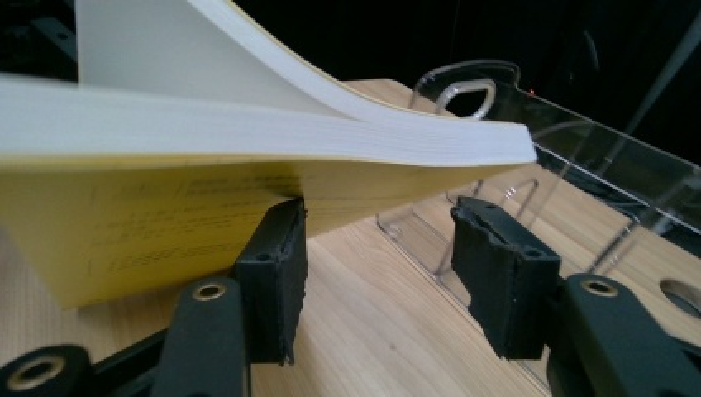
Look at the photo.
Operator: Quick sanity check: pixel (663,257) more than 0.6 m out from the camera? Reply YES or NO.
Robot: NO
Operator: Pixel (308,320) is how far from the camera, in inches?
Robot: 9.8 in
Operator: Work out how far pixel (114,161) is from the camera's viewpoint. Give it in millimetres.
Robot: 69 mm
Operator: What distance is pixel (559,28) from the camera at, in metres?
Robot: 1.317 m
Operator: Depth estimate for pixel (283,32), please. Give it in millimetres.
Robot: 1275 mm
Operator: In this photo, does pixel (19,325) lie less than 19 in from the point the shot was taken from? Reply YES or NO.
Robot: YES
